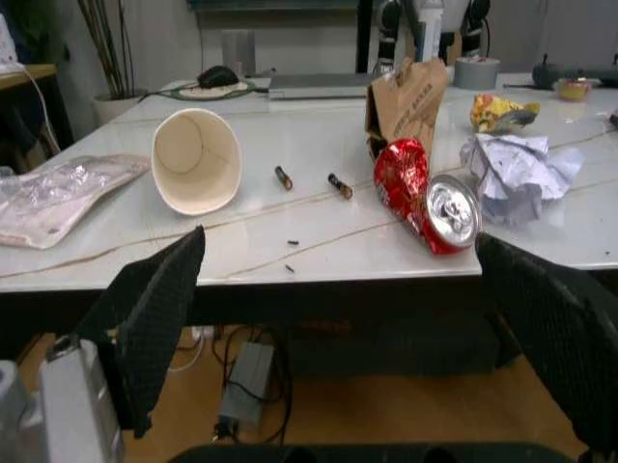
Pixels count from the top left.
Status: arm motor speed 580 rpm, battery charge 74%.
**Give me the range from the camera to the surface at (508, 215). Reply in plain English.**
Looks like 30.4 cm.

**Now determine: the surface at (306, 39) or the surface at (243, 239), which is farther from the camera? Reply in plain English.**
Probably the surface at (306, 39).

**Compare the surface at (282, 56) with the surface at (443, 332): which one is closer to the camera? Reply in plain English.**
Going with the surface at (443, 332).

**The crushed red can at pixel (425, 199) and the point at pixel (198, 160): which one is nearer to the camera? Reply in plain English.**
It looks like the crushed red can is nearer.

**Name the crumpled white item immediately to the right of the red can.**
A crumpled sheet of paper

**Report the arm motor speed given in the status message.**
The arm motor speed is 580 rpm.

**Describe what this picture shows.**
A robot gripper faces a white tabletop scattered with litter, including a paper cup, two batteries, a crushed can, a brown paper bag and crumpled paper.

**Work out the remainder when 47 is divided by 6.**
The remainder is 5

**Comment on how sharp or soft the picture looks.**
The picture is a little soft and grainy, but the main objects are still easy to make out.

